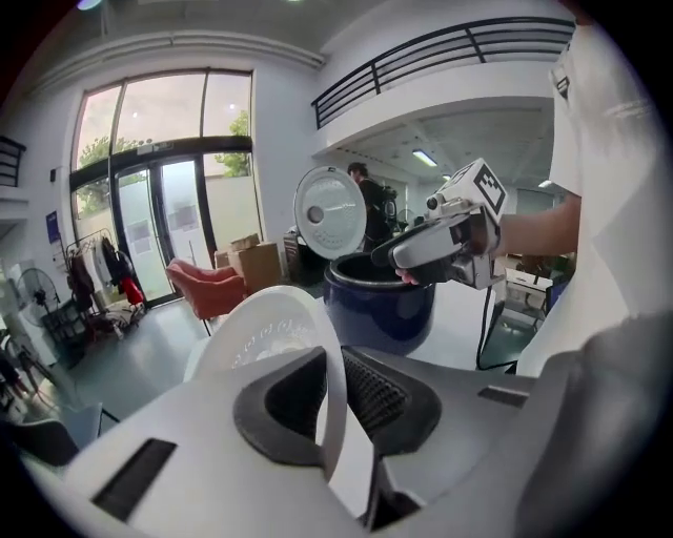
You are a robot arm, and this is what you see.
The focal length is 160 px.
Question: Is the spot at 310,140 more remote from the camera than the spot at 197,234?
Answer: Yep.

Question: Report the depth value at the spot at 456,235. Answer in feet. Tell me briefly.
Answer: The camera is 0.4 feet from the spot at 456,235.

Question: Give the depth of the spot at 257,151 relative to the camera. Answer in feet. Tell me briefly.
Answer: Estimated at 7.2 feet.

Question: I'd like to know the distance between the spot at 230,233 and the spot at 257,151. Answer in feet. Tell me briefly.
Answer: About 4.9 feet apart.

